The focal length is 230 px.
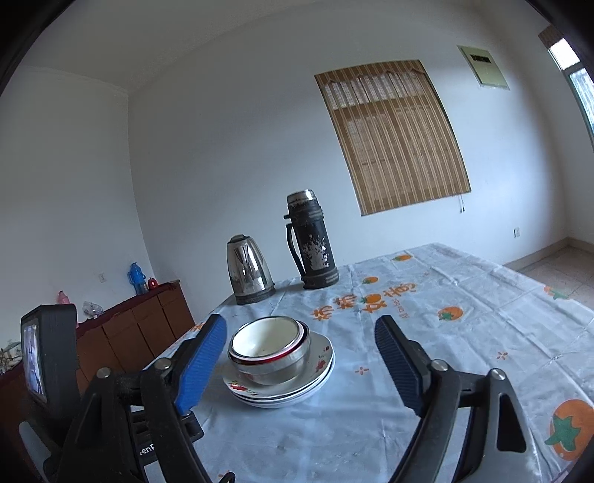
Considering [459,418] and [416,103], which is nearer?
[459,418]

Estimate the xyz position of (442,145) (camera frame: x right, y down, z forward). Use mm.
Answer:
(1373, -1062, 1688)

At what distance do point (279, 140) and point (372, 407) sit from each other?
2.16 m

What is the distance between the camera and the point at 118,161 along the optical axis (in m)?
2.14

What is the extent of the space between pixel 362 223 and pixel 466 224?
1.08 meters

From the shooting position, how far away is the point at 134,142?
2268mm

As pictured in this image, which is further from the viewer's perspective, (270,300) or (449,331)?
(270,300)

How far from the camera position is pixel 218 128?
2.02 meters

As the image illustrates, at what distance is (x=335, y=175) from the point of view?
1.94m

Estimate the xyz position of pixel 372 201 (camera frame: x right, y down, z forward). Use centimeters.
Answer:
(65.9, -49.3, 195.7)

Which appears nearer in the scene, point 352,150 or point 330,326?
point 330,326

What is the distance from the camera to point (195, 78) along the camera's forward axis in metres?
1.96

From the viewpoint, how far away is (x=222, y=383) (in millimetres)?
352

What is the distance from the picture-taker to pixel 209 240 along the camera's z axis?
7.455 feet

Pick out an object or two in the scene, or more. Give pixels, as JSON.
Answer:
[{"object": "screen", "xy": [32, 358]}]

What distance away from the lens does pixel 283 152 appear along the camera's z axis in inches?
77.47

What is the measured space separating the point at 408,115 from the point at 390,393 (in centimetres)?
230.8

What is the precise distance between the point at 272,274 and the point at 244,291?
1.38 metres
